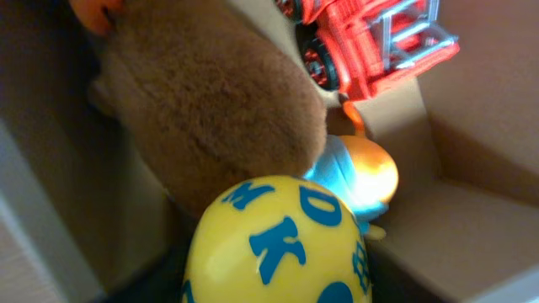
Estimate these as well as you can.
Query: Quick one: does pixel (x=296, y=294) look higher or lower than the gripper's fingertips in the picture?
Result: Pixel (x=296, y=294) is lower in the picture.
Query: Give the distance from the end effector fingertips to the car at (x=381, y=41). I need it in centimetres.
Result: It measures 9.8 cm.
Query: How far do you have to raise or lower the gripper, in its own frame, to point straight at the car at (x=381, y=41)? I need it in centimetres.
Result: Move the gripper 6.3 cm up.
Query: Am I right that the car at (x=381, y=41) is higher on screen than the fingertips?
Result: Yes.
